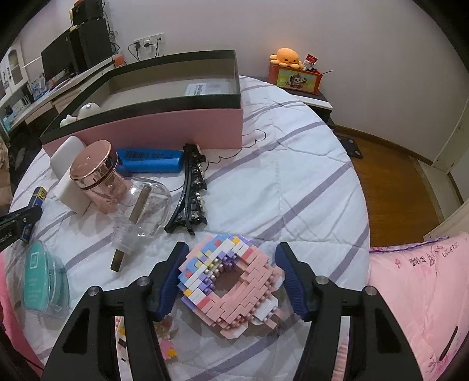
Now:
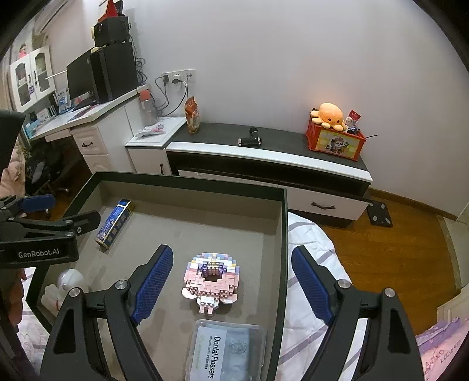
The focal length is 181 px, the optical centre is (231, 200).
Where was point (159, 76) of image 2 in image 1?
[131, 43]
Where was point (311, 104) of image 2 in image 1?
[270, 53]
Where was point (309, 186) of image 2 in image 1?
hidden
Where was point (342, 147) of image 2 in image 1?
[301, 83]
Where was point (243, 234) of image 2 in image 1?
[213, 79]
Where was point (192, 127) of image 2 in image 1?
hidden
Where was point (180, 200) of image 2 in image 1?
[171, 70]
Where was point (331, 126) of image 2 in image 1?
[288, 65]
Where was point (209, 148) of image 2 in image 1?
hidden
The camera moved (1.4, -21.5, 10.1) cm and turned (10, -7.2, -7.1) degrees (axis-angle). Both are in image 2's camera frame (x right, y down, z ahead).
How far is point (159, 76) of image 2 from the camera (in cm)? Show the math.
In image 1: (131, 43)
Lens distortion: too large to triangulate
Depth ≈ 94.2 cm
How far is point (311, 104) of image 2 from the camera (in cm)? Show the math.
In image 1: (270, 53)
Lens distortion: too large to triangulate
Depth ≈ 90.9 cm
